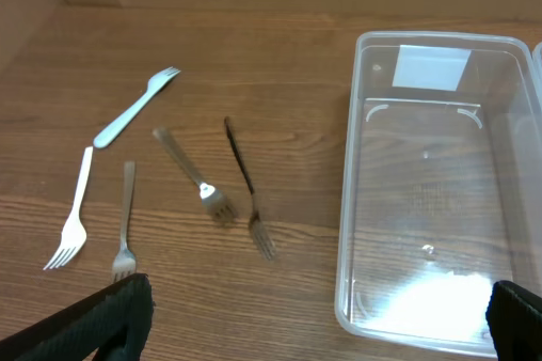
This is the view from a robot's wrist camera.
**Are the gripper fingertips closer than 30 inches to the thin metal fork seen at (125, 260)?**
yes

**How far to the left or right of where the gripper is pointing is the pale plastic fork seen at (73, 234), in inches?**
left: 10.8

**How far off is the pale plastic fork seen at (73, 234) from whoever took this picture, in inches? Digits only.**
14.9

